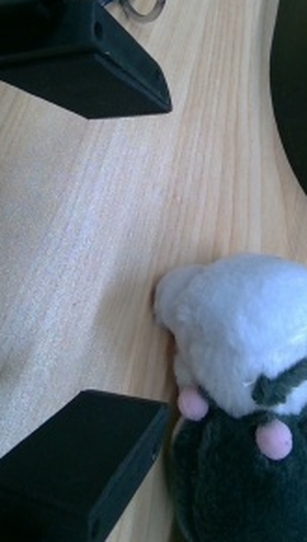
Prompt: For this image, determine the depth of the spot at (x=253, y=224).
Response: Approximately 7.5 inches.

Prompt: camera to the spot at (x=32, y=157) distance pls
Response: Approximately 4.9 inches.

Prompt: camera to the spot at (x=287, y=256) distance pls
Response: Approximately 8.1 inches.

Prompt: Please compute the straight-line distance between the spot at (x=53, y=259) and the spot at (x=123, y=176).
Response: Approximately 1.6 inches.

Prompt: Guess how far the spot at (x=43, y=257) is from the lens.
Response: Approximately 5.0 inches.

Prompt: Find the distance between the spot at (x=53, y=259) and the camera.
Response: Approximately 5.0 inches.

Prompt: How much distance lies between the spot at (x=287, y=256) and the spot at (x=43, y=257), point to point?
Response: Approximately 5.1 inches.

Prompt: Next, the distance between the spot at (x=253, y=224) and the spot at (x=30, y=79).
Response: Approximately 5.5 inches.

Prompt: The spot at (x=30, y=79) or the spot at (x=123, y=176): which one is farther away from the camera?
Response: The spot at (x=123, y=176).

